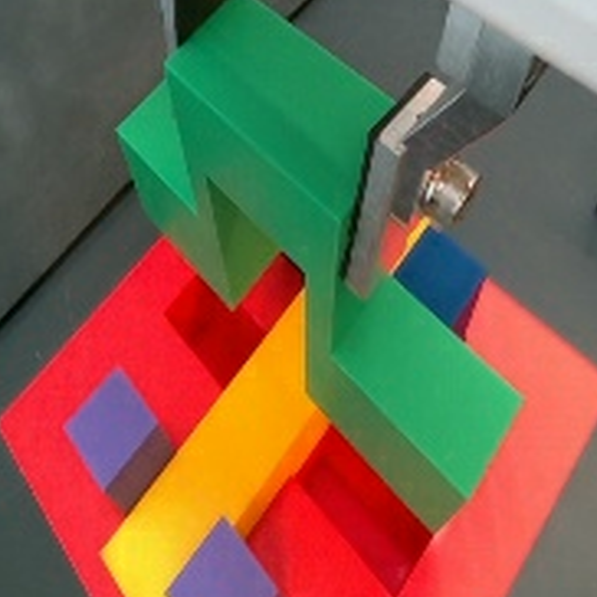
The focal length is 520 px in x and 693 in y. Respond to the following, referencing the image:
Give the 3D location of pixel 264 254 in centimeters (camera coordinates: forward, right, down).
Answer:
(22.9, -1.6, -1.5)

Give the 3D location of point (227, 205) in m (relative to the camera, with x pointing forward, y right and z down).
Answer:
(0.187, -0.026, -0.026)

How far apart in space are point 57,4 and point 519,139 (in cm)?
35.2

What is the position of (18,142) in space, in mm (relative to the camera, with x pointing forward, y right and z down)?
(351, -204, -85)

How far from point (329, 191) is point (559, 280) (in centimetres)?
27.5

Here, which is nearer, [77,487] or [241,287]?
[241,287]

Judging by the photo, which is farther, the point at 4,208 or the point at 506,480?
the point at 4,208

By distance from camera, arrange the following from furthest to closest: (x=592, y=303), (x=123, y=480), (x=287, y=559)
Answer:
1. (x=592, y=303)
2. (x=287, y=559)
3. (x=123, y=480)

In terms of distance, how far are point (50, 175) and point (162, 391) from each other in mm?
179

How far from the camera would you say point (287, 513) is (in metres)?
0.249

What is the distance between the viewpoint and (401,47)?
444 mm

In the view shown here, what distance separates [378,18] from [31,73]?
0.965 ft

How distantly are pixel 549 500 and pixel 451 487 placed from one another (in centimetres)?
10.9

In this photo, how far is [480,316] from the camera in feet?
0.929

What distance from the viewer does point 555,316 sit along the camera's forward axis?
13.41 inches

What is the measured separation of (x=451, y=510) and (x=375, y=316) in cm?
5.3

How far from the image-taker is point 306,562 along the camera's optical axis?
24.0 centimetres

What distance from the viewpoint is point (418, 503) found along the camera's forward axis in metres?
0.193

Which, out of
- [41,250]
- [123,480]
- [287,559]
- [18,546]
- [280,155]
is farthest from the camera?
[41,250]

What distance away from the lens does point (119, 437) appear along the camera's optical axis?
20.8 centimetres

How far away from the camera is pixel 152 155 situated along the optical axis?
0.681ft

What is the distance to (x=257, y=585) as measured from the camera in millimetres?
186

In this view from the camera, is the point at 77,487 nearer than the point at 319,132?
No
